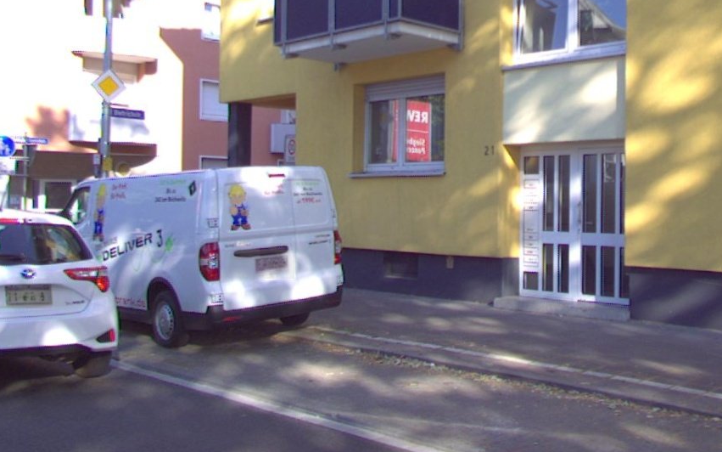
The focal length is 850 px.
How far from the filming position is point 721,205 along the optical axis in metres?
8.77

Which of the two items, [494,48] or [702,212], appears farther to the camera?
[494,48]

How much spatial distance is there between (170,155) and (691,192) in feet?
77.5

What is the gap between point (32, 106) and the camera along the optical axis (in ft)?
90.3

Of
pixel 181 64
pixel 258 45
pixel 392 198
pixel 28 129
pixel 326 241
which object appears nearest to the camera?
pixel 326 241

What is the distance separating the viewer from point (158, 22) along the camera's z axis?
29.9m

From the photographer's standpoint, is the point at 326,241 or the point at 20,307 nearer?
the point at 20,307

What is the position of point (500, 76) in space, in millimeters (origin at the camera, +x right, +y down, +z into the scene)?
(1884, -1975, 11274)

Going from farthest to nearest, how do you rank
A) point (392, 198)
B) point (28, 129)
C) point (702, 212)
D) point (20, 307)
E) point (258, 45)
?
point (28, 129), point (258, 45), point (392, 198), point (702, 212), point (20, 307)

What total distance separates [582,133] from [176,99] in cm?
2221

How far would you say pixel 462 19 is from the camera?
11728 millimetres

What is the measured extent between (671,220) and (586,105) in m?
1.88

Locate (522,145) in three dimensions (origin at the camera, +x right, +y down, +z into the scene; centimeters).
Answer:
(224, -107, 1153)

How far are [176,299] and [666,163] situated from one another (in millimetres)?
5560

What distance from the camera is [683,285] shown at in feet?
30.3

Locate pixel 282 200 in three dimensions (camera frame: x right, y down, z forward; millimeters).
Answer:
(-810, -281, 9385)

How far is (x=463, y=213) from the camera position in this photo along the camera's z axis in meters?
11.8

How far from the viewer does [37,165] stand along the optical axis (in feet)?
100

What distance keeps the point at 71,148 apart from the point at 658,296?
22.7 metres

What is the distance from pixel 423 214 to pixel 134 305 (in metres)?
5.80

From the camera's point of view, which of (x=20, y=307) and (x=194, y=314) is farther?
(x=194, y=314)

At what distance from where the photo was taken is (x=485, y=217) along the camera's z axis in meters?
11.5

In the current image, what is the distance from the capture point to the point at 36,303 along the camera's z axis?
22.7 feet
